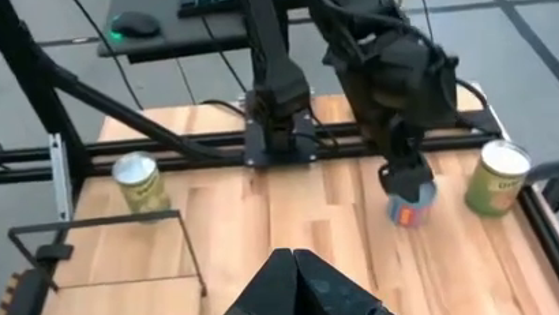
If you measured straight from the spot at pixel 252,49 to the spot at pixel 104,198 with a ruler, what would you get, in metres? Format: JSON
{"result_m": 0.366}
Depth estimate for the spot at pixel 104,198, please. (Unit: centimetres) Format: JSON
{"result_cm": 76.1}
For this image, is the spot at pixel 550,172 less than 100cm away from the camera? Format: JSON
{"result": true}
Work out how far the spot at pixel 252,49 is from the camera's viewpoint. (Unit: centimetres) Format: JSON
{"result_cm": 68.2}
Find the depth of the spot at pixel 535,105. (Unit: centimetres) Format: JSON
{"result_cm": 226.9}
